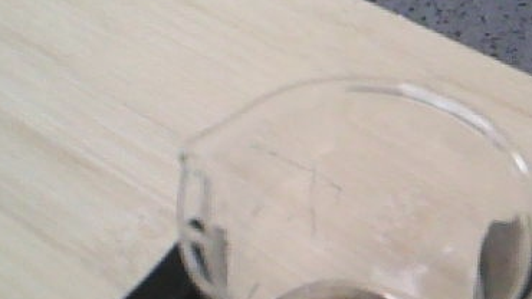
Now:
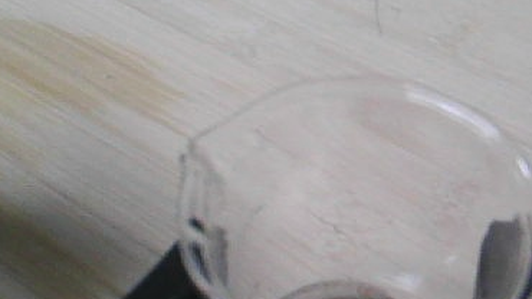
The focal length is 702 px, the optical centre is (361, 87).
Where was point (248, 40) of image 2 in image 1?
[125, 250]
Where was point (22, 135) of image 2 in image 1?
out of view
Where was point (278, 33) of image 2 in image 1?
[169, 235]
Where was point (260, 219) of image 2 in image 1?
moved
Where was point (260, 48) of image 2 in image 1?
[141, 263]
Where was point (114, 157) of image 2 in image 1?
out of view
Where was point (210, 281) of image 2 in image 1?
on the gripper
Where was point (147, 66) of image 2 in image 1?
out of view
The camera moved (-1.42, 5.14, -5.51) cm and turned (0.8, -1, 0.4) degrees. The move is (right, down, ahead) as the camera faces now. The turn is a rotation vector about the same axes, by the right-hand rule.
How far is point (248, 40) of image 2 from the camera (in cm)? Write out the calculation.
Same point in image 1: (125, 250)
Lens distortion: small
With the camera's turn undone = (125, 250) rotated by (-0.8, 1, -0.4) degrees = (139, 261)
Shift in y = 261 - 40 = 221 px
Pixels from centre = 261 - 87 = 174 px
Depth = (focal length · move down - pixels from centre · move ahead) / shift = (702 · 5.14 - 174 · (-5.51)) / 221 = (3608.28 - (-958.74)) / 221 = 4567.02 / 221 = 20.7 cm
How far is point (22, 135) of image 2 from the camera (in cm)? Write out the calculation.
Same point in image 1: out of view, so can't triangulate
Depth ≈ 17.5 cm
